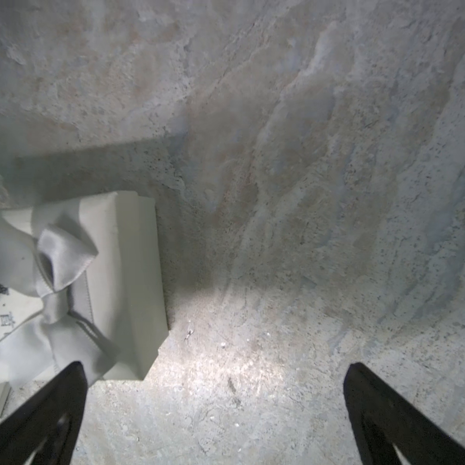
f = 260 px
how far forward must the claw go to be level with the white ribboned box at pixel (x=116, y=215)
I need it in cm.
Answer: 3.4 cm
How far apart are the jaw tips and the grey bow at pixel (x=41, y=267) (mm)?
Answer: 75 mm
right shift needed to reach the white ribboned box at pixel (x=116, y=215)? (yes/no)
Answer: no
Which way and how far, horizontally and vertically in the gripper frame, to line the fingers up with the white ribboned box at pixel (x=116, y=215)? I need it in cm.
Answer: left 3.9 cm / up 4.6 cm
